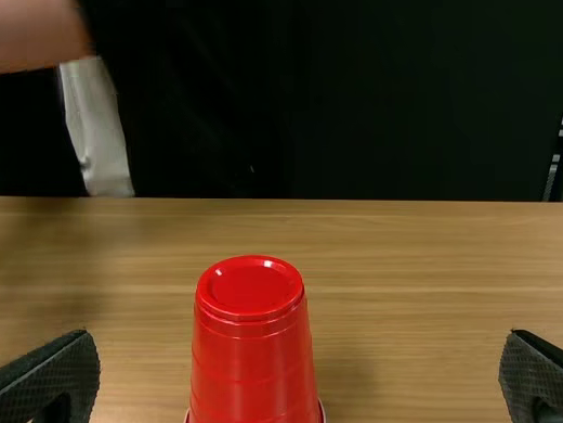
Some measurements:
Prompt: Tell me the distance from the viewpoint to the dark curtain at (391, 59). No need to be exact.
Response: Looks like 726 millimeters.

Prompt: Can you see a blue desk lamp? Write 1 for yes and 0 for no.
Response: 0

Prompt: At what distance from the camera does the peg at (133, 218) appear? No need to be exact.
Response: There isn't a peg in this view.

